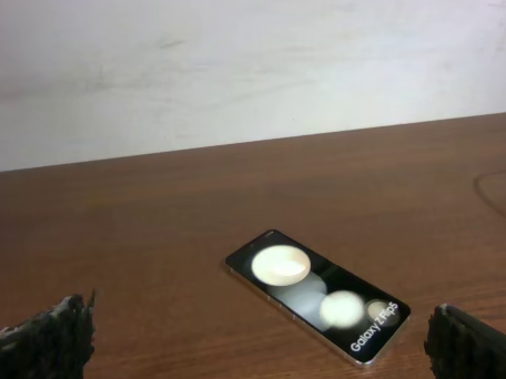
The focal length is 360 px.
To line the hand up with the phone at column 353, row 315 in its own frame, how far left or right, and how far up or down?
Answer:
You'd move 7.1 cm right and 14.6 cm down.
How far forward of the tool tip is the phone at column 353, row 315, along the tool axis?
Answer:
Around 15.0 cm forward.
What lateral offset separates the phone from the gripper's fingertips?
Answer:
It comes to 7.1 cm right.
